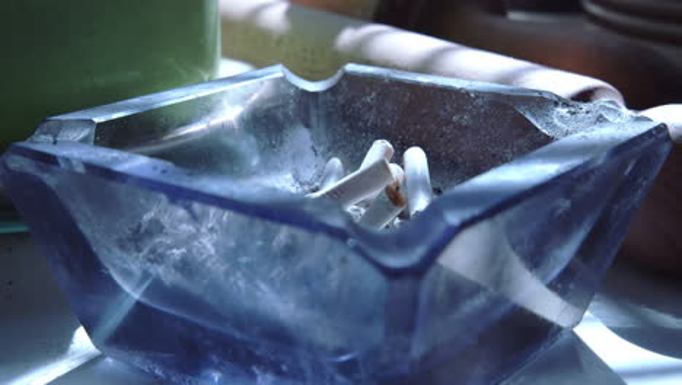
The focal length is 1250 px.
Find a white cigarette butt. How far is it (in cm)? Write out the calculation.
Position in the image: (359, 184)
Opposite edges: (311, 197), (389, 171)
Span in pixels = √((389 - 311)² + (197 - 171)²) = 82 px
True span ≈ 2.4 cm
Distance = focal length × true span / span in pixels = 1250 × 2.4 / 82 = 36.6 cm
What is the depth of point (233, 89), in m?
0.387
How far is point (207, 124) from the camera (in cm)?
38.2
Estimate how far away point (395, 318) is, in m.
0.285
